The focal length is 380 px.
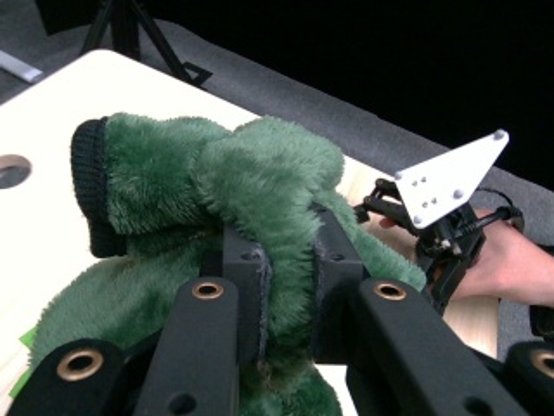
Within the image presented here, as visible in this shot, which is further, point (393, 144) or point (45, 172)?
point (393, 144)

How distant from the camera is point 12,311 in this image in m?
0.290

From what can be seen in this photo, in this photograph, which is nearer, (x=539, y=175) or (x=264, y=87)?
(x=539, y=175)

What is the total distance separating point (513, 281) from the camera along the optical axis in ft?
1.092

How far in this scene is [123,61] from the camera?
1.702 feet

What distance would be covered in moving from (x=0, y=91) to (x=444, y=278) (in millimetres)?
1610

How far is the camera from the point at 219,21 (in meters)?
1.133

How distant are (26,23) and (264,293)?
81.13 inches

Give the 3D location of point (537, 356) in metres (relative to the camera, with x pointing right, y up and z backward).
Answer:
(0.040, -0.023, -0.061)

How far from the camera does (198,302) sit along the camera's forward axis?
0.222 ft

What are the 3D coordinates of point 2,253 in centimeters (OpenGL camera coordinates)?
(-24.8, -4.2, -31.6)

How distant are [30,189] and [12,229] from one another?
0.164 ft

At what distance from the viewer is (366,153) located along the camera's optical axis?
152.6cm

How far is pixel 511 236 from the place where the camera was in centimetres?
34.2

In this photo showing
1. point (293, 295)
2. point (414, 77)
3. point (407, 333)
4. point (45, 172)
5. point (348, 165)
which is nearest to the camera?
point (407, 333)

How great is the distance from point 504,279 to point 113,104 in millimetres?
462

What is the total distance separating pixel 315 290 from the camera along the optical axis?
3.27 inches

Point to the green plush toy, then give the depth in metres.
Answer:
[257,182], 0.092 metres
